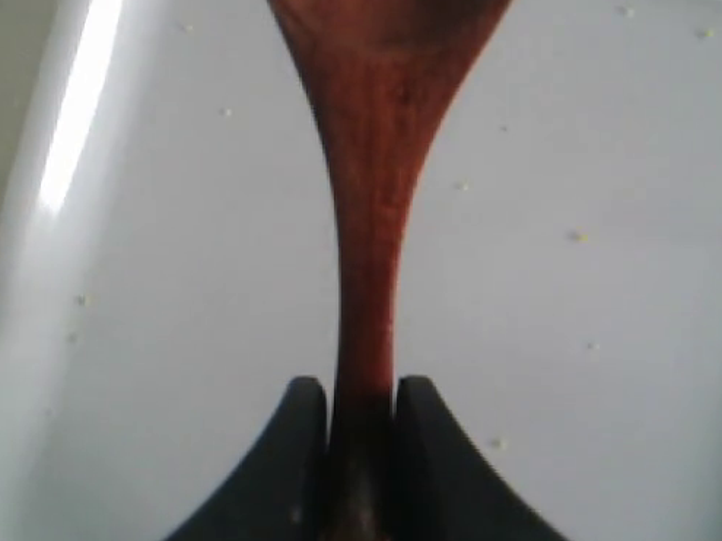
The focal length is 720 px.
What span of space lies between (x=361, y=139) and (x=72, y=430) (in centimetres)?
11.7

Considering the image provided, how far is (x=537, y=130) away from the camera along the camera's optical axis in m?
0.162

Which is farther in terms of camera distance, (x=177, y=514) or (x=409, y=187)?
(x=177, y=514)

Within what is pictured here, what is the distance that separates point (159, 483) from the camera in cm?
17.2

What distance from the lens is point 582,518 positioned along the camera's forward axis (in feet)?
0.547

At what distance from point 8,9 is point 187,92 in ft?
0.153

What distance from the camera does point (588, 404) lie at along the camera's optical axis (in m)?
0.165

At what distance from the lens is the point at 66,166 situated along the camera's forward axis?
0.164 meters

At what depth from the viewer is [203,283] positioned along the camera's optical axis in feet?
0.553

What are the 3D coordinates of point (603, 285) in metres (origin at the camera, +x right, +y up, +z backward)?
(0.055, -0.003, -0.164)

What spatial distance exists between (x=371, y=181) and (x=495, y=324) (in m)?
0.080

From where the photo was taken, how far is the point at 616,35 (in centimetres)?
16.0

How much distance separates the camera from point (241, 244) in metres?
0.167

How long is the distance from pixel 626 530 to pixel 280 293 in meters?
0.095

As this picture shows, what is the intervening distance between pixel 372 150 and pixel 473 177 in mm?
74

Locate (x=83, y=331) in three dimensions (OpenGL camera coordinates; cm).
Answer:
(-6.5, -1.4, -17.1)

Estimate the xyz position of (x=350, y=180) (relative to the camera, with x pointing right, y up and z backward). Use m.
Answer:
(-0.001, 0.012, -0.095)

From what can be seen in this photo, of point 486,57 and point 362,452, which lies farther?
point 486,57

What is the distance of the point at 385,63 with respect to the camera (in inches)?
3.63

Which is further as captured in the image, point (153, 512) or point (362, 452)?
point (153, 512)
